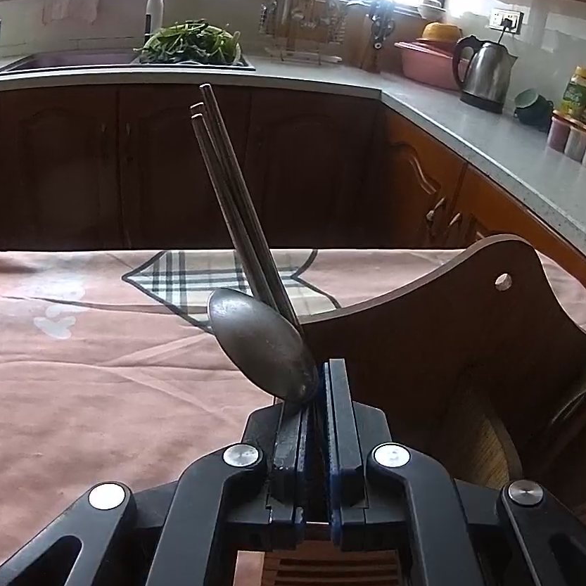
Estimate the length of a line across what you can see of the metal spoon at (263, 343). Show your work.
Actual size: about 1.8 cm
Edges: (238, 369), (287, 320)
Size in pixels = sqrt((287 - 238)^2 + (369 - 320)^2) = 69 px
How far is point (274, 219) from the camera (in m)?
1.221
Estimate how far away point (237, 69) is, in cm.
107.0
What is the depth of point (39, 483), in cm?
19.2
